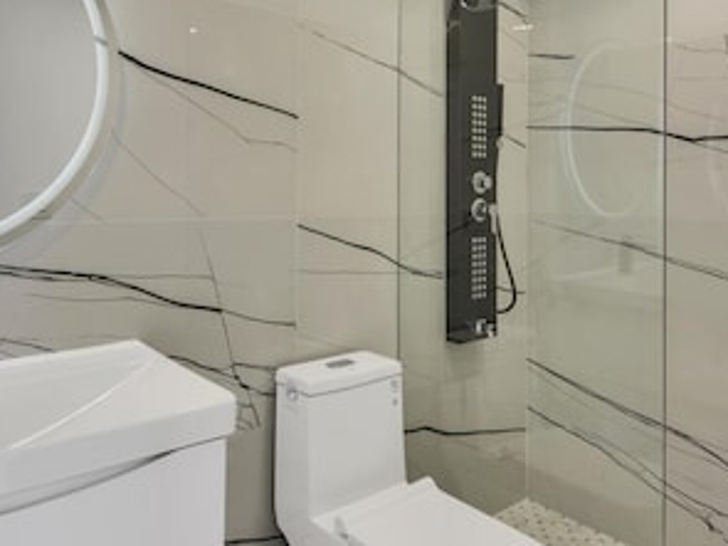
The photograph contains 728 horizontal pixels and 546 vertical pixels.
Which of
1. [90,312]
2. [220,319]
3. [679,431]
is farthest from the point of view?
[679,431]

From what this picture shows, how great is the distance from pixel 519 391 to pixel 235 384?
3.40ft

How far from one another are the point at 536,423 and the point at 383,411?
62 cm

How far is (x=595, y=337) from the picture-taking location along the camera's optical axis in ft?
6.60

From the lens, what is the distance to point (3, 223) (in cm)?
119

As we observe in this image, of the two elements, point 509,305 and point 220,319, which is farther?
point 509,305

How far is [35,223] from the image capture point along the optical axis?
4.07ft

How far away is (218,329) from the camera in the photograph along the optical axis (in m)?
1.60

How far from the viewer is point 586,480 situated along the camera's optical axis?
2.04 meters

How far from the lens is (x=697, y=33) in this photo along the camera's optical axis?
215cm

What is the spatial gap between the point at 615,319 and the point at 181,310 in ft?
4.23

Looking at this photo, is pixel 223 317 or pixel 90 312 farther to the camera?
pixel 223 317

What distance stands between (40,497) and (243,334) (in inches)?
31.1

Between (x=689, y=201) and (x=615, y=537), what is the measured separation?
3.64ft

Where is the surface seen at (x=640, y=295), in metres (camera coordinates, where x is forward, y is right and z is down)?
(1.89, 0.78, 0.04)

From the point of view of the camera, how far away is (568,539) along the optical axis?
2.03 m

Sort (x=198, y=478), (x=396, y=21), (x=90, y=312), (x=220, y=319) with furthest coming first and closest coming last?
(x=396, y=21)
(x=220, y=319)
(x=90, y=312)
(x=198, y=478)

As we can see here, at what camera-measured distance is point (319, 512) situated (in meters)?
1.70

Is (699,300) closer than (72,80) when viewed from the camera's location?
No

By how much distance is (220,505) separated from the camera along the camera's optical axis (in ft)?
3.69

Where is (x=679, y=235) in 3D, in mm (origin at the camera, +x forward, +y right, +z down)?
(2248, 1073, -154)

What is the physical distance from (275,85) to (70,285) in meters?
0.77

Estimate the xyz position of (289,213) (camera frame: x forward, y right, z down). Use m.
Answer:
(1.72, -0.23, -0.18)
